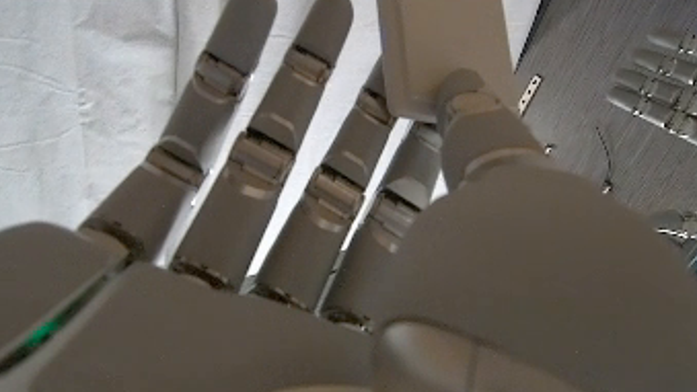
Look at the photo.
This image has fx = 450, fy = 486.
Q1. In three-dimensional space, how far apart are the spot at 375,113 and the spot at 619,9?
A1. About 2.17 m apart.

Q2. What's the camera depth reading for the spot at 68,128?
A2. Approximately 0.57 m.

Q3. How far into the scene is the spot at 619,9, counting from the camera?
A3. 1.88 m or so.

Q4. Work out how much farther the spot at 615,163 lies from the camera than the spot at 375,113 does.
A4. Approximately 1.82 m.

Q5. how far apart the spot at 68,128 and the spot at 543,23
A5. Approximately 2.11 m.

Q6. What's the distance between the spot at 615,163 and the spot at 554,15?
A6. It's about 0.67 m.

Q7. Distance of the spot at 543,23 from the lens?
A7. 2.12 m.

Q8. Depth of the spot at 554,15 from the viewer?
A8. 2.08 m.

